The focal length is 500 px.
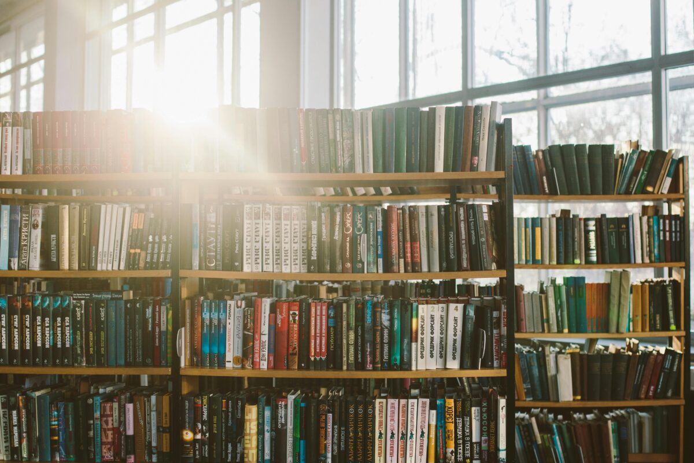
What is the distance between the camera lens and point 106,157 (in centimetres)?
211

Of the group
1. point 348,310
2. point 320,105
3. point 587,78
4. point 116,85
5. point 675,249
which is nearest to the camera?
point 348,310

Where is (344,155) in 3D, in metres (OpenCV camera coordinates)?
(-0.01, -0.31, 2.02)

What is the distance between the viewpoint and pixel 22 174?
2127 mm

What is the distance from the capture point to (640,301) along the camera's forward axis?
287 cm

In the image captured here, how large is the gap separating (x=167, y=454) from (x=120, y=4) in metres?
6.66

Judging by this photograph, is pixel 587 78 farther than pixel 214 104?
No

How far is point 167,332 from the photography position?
2074 millimetres

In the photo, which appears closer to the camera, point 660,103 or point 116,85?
point 660,103

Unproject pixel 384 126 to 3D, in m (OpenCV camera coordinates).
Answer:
(0.15, -0.43, 2.03)

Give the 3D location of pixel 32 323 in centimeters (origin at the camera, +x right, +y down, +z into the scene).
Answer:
(-133, 39, 211)

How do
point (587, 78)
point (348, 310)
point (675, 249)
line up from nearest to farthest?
point (348, 310) → point (675, 249) → point (587, 78)

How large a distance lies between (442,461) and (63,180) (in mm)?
1909

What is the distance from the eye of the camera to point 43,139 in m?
2.13

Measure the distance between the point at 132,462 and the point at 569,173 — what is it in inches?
105

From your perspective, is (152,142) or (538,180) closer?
(152,142)

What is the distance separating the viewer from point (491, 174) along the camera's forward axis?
1983 millimetres

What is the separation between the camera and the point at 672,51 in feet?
10.7

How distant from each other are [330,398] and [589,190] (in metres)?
1.93

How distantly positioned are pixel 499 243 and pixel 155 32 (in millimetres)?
5854

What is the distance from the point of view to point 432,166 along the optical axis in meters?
2.04

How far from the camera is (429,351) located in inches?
78.9

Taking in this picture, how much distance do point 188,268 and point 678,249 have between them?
267 centimetres
